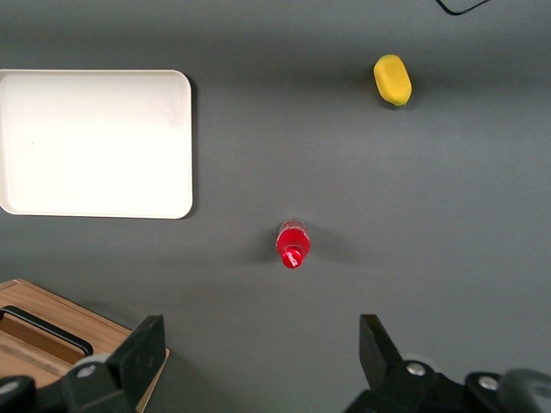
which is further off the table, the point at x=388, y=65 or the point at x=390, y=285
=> point at x=388, y=65
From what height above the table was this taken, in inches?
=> 24.3
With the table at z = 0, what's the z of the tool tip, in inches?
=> 18.5
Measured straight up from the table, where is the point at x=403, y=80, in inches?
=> 1.8
